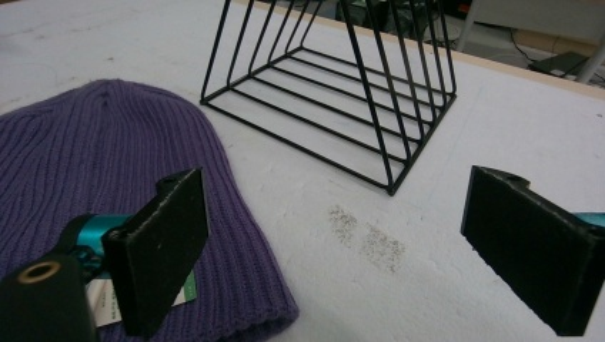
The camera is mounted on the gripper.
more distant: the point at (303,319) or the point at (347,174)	the point at (347,174)
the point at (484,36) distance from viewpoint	2.152 m
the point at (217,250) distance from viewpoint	0.168 m
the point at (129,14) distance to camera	0.461 m
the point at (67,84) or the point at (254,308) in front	the point at (254,308)
